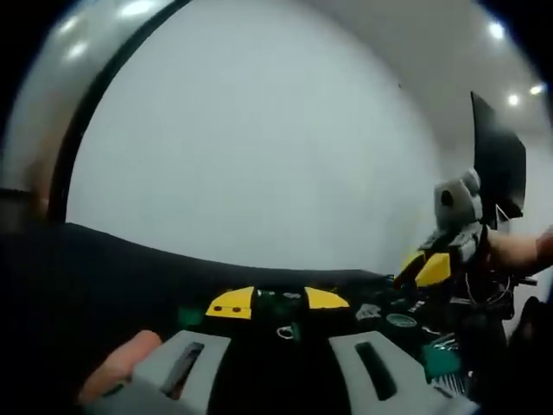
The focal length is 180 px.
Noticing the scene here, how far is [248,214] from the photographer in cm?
54.2

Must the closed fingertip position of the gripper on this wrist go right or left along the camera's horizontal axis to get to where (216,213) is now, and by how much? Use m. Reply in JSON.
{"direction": "left", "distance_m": 0.177}

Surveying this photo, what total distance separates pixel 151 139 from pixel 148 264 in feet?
1.100

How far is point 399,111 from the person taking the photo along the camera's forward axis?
0.977 metres

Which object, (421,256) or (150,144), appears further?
(150,144)

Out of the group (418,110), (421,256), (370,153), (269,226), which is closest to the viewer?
(421,256)

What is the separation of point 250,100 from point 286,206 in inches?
14.64

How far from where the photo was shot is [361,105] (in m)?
0.770

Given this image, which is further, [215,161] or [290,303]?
[215,161]

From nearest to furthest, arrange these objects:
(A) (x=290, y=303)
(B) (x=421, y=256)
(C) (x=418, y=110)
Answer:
(B) (x=421, y=256), (A) (x=290, y=303), (C) (x=418, y=110)

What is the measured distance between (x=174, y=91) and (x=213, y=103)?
0.138 metres

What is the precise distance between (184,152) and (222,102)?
0.197 meters

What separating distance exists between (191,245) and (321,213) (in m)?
0.459

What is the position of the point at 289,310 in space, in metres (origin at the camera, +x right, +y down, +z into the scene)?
(0.014, 0.140, 0.220)

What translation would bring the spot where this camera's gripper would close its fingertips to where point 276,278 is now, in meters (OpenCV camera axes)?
(-0.007, 0.127, 0.307)

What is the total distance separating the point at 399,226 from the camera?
0.964 meters

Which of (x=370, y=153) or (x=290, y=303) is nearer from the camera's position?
(x=290, y=303)

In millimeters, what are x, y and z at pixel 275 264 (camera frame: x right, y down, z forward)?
(-15, 189, 589)

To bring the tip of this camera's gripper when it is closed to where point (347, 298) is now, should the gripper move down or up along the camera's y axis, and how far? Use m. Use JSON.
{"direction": "down", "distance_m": 0.121}

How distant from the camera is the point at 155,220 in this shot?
1.359 feet

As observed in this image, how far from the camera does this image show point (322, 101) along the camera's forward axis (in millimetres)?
653

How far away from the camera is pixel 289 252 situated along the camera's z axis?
0.612 meters

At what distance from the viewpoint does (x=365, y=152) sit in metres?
0.774

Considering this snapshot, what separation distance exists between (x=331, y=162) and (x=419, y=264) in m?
0.574

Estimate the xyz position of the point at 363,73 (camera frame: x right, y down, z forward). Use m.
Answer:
(0.501, -0.804, 0.794)

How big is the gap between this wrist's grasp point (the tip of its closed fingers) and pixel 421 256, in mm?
173

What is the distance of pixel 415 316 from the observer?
0.196 metres
